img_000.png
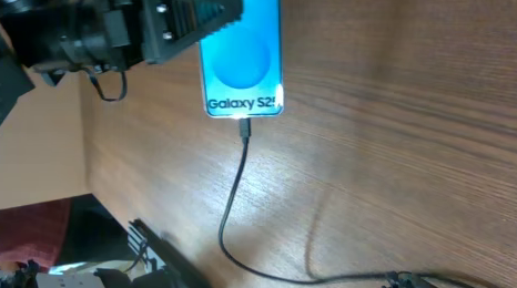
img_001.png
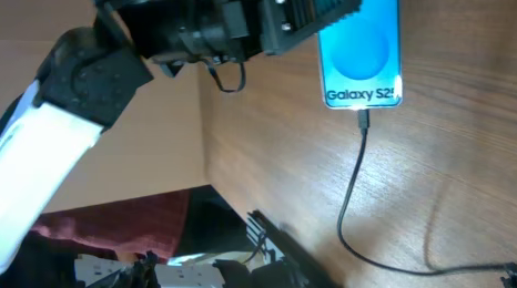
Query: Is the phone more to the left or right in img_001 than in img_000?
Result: right
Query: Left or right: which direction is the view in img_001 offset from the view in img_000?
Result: left
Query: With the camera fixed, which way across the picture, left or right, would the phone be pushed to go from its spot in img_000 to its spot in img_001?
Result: right
